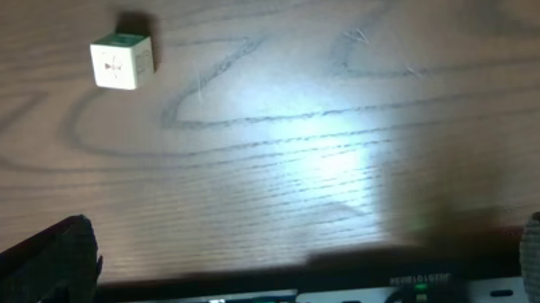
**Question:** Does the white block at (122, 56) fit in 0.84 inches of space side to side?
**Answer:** no

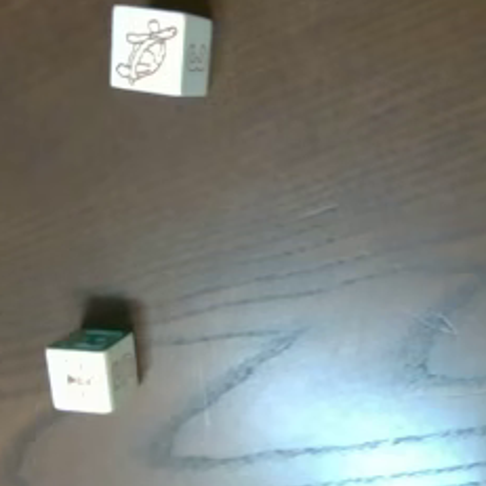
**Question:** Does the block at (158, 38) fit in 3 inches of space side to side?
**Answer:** yes

